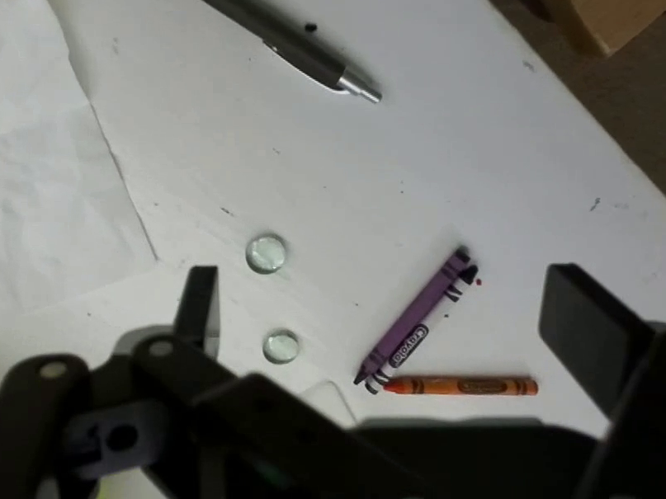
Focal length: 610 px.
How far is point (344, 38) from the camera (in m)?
0.275
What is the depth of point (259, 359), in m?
0.324
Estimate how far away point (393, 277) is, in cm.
31.6
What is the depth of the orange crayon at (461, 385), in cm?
35.1
